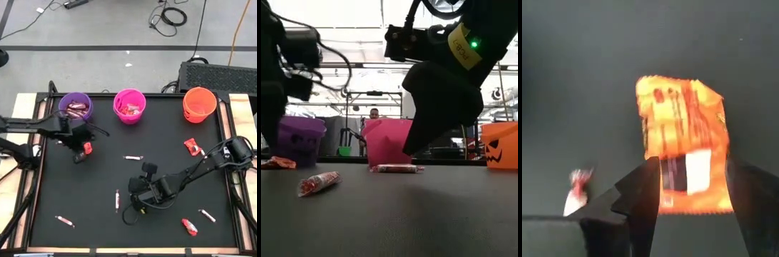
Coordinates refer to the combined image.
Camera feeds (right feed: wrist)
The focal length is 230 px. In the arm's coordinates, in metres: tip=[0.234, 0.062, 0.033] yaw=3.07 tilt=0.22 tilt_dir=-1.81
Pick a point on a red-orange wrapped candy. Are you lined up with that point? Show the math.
Red-orange wrapped candy: at (682, 135)
Spot straight below the gripper: (688, 159)
Error right in the picture ≈ -0.003 m
Error up in the picture ≈ 0.013 m
Picture right, in the arm's axes = (cos(yaw), sin(yaw)) = (cos(3.07), sin(3.07)) = (-0.997, 0.072)
Picture up, in the arm's axes = (-sin(yaw), cos(yaw)) = (-0.072, -0.997)
Move = error right * picture right + error up * picture up = -0.003 * (-0.997, 0.072) + 0.013 * (-0.072, -0.997) = (0.002, -0.013) m
Target = tip + move = (0.234, 0.062) + (0.002, -0.013) = (0.236, 0.049) m
Length of the move = sqrt(0.002^2 + (-0.013)^2) = 0.013 m
Lined up (within 0.02 m)? 0.013 < 0.02, so yes
